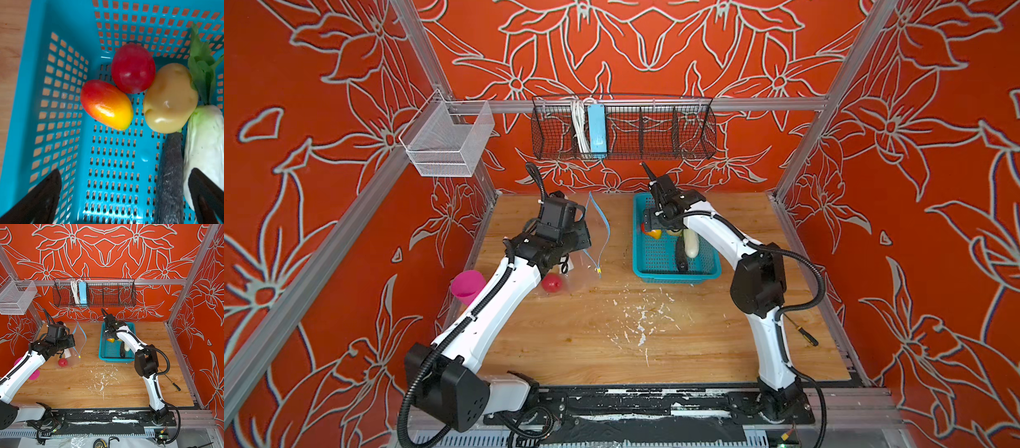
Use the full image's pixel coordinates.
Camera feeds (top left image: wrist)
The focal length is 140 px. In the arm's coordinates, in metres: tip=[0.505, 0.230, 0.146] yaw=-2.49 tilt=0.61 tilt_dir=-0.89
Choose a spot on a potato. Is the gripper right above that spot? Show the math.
Potato: pixel (170, 98)
Spot straight below the gripper: (126, 143)
Gap right in the picture ≈ 0.054 m
Gap up in the picture ≈ 0.058 m
Picture right, in the arm's axes = (cos(yaw), sin(yaw)) = (cos(-2.49), sin(-2.49)) = (-0.795, -0.606)
Picture up, in the arm's axes = (-sin(yaw), cos(yaw)) = (0.606, -0.795)
Move = gap right × picture right + gap up × picture up = 0.054 × (-0.795, -0.606) + 0.058 × (0.606, -0.795) = (-0.008, -0.079) m
New position = tip + move = (0.505, 0.230) + (-0.008, -0.079) = (0.497, 0.151) m
Length of the move = √((-0.008)² + (-0.079)²) = 0.079 m
Lined up (within 0.02 m)? 0.079 ≥ 0.02, so no
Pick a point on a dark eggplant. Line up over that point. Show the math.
Dark eggplant: pixel (170, 170)
Spot straight below the gripper: (126, 143)
Gap right in the picture ≈ 0.059 m
Gap up in the picture ≈ -0.028 m
Picture right, in the arm's axes = (cos(yaw), sin(yaw)) = (cos(-2.49), sin(-2.49)) = (-0.795, -0.606)
Picture up, in the arm's axes = (-sin(yaw), cos(yaw)) = (0.606, -0.795)
Move = gap right × picture right + gap up × picture up = 0.059 × (-0.795, -0.606) + (-0.028) × (0.606, -0.795) = (-0.064, -0.013) m
New position = tip + move = (0.505, 0.230) + (-0.064, -0.013) = (0.441, 0.217) m
Length of the move = √((-0.064)² + (-0.013)²) = 0.065 m
Lined up to begin with (within 0.02 m)? 0.065 ≥ 0.02, so no
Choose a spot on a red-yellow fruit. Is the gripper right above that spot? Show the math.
Red-yellow fruit: pixel (106, 104)
Spot straight below the gripper: (126, 143)
Gap right in the picture ≈ -0.025 m
Gap up in the picture ≈ 0.052 m
Picture right, in the arm's axes = (cos(yaw), sin(yaw)) = (cos(-2.49), sin(-2.49)) = (-0.795, -0.606)
Picture up, in the arm's axes = (-sin(yaw), cos(yaw)) = (0.606, -0.795)
Move = gap right × picture right + gap up × picture up = -0.025 × (-0.795, -0.606) + 0.052 × (0.606, -0.795) = (0.051, -0.026) m
New position = tip + move = (0.505, 0.230) + (0.051, -0.026) = (0.556, 0.204) m
Length of the move = √(0.051² + (-0.026)²) = 0.057 m
Lined up (within 0.02 m)? 0.057 ≥ 0.02, so no
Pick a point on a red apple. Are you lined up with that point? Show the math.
Red apple: pixel (132, 68)
Spot straight below the gripper: (126, 143)
Gap right in the picture ≈ 0.009 m
Gap up in the picture ≈ 0.090 m
Picture right, in the arm's axes = (cos(yaw), sin(yaw)) = (cos(-2.49), sin(-2.49)) = (-0.795, -0.606)
Picture up, in the arm's axes = (-sin(yaw), cos(yaw)) = (0.606, -0.795)
Move = gap right × picture right + gap up × picture up = 0.009 × (-0.795, -0.606) + 0.090 × (0.606, -0.795) = (0.047, -0.077) m
New position = tip + move = (0.505, 0.230) + (0.047, -0.077) = (0.552, 0.153) m
Length of the move = √(0.047² + (-0.077)²) = 0.090 m
Lined up (within 0.02 m)? 0.090 ≥ 0.02, so no
